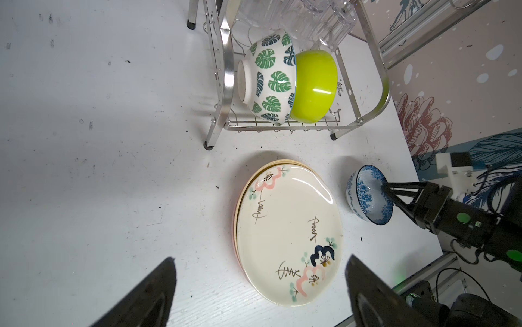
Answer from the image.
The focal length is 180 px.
Suppose the blue-patterned bowl near <370, 205> gets nudged to the left in the picture; would it end up more centred? yes
If the blue-patterned bowl near <370, 205> were pushed a little toward the left edge of the frame, would it get farther from the centre? no
